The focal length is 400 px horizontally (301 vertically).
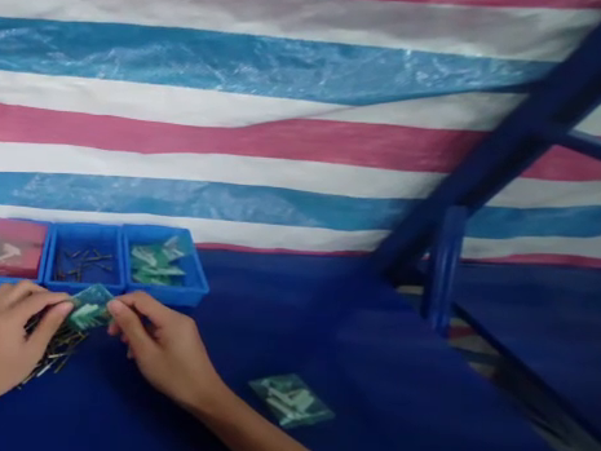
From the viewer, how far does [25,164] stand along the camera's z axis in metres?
0.47

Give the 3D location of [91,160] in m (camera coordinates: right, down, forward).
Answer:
(-0.244, -0.114, 0.508)

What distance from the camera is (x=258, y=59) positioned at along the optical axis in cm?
46.4

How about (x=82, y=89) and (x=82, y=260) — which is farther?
(x=82, y=260)

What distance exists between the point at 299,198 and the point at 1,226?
41.7 centimetres

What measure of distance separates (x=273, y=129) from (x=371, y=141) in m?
0.12

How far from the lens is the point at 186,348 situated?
1.289 ft

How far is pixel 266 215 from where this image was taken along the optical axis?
654 mm

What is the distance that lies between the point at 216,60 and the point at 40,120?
22.1 cm

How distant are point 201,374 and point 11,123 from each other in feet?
1.39

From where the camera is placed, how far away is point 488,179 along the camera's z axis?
2.194 ft

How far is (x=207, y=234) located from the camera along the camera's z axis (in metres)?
0.65

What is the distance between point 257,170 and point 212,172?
2.23 inches

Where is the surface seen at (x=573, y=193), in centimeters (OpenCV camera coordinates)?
(31.8, -6.4, 83.4)

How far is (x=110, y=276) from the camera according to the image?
0.51 meters

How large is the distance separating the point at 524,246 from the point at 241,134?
1.726 feet

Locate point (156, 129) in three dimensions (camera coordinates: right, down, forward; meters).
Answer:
(-0.149, -0.156, 0.500)

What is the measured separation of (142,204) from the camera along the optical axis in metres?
0.58

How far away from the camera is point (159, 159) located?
538 mm
